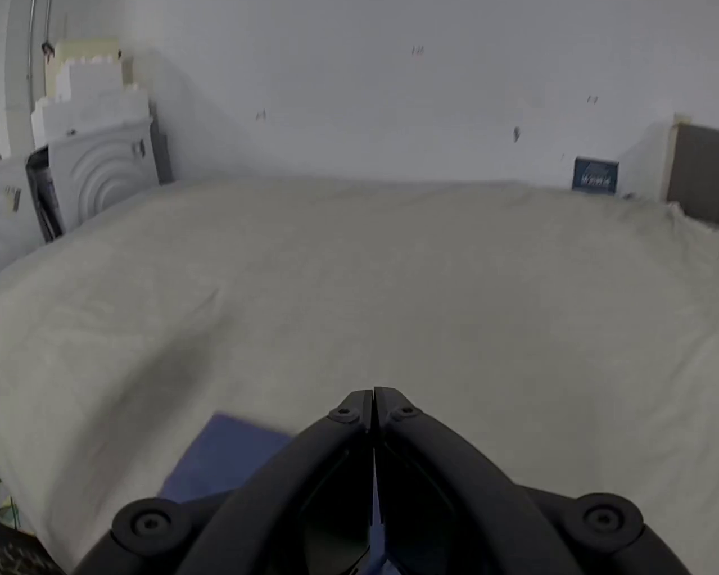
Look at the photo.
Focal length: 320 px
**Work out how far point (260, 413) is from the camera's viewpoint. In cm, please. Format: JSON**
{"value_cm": 27.7}

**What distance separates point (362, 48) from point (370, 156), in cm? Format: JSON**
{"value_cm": 40.0}

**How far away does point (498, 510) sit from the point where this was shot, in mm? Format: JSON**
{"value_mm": 48}

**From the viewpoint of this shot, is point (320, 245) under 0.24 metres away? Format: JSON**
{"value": false}

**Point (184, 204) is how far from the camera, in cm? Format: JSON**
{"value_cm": 88.6}

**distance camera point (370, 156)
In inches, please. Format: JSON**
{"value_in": 43.0}

